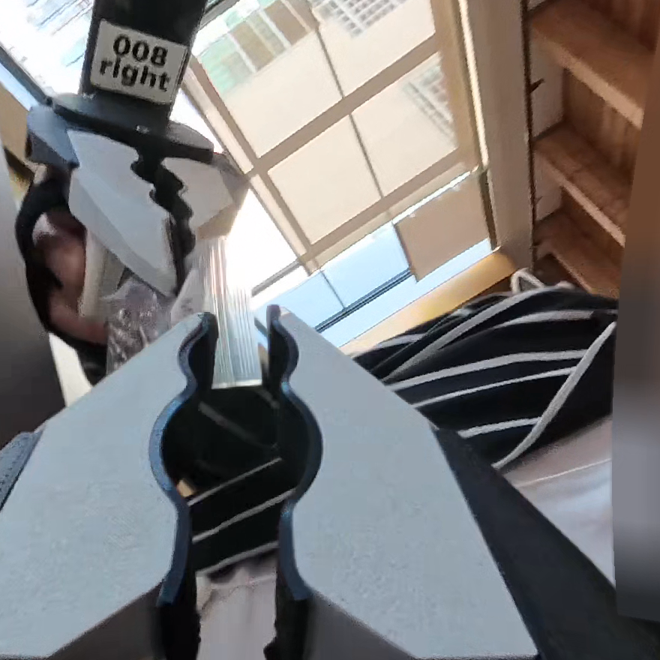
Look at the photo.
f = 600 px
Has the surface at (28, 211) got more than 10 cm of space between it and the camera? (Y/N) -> Y
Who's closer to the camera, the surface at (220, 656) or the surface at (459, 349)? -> The surface at (220, 656)
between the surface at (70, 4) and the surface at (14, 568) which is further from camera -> The surface at (70, 4)
